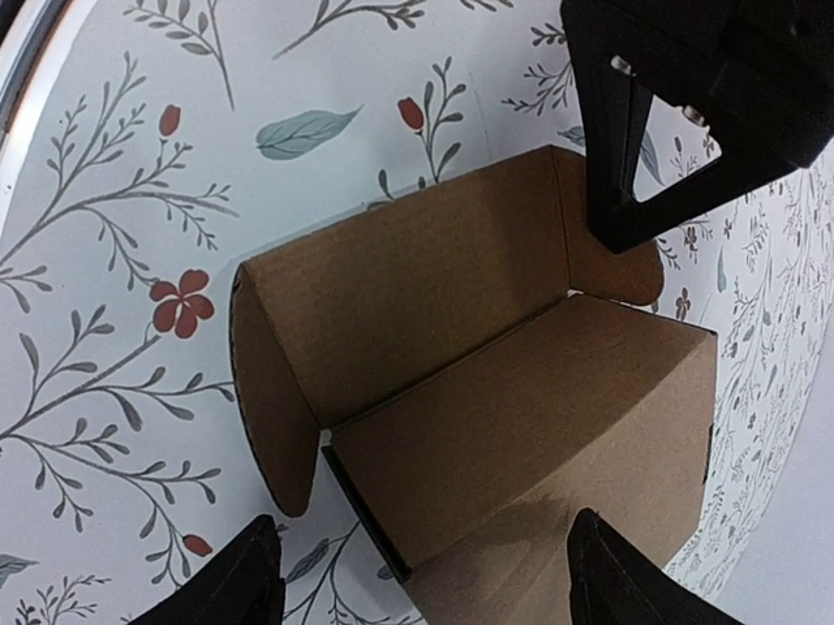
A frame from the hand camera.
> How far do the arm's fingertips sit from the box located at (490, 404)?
Roughly 0.040 m.
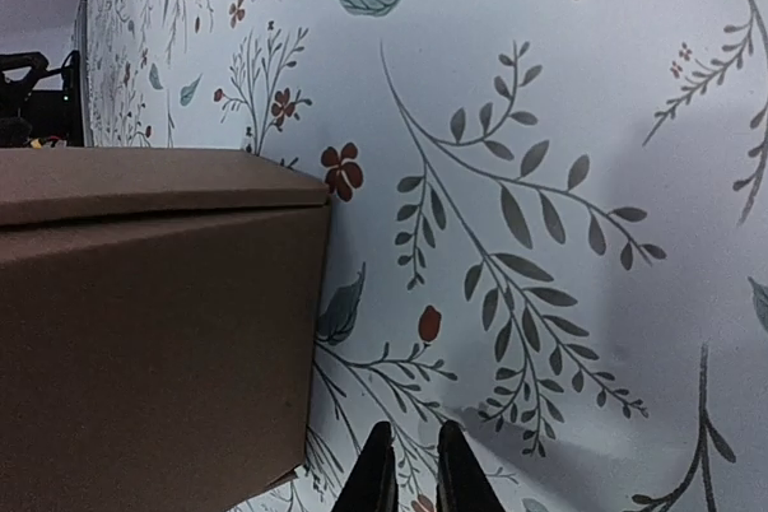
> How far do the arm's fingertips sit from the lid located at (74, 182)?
Roughly 0.097 m.
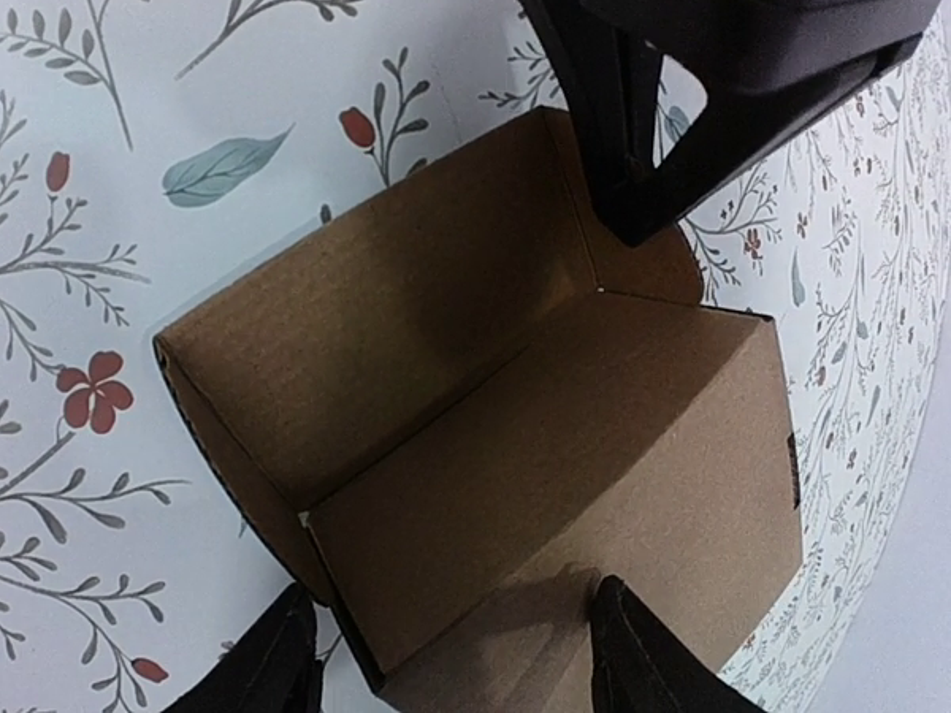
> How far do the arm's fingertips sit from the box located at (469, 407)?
Roughly 0.050 m.
